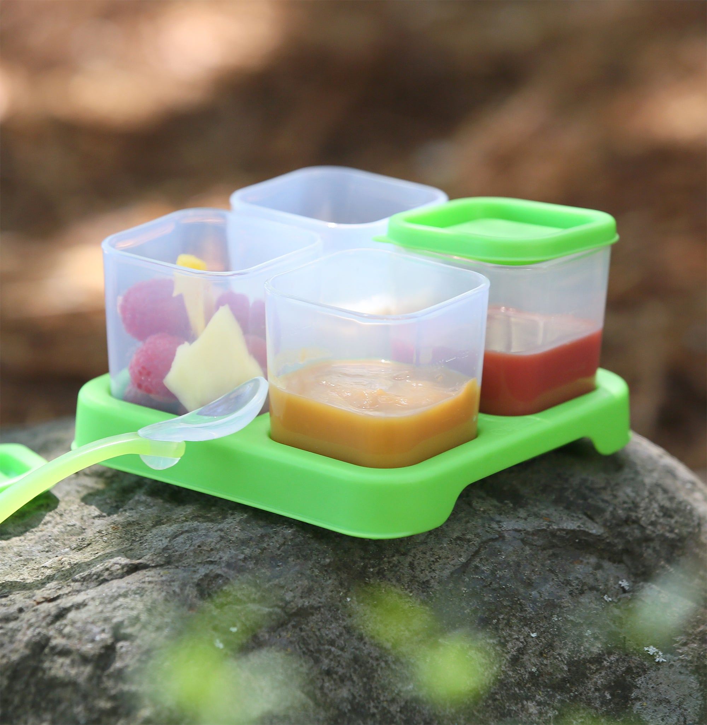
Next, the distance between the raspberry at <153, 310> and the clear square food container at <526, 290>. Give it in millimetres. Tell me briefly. Best guess: 122 mm.
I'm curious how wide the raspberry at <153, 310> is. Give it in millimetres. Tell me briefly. About 20 mm across.
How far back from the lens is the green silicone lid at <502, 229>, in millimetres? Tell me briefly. Somewhere near 492 mm.
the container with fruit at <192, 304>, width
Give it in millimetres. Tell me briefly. About 66 mm, judging by the image.
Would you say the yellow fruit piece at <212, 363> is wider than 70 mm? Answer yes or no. No.
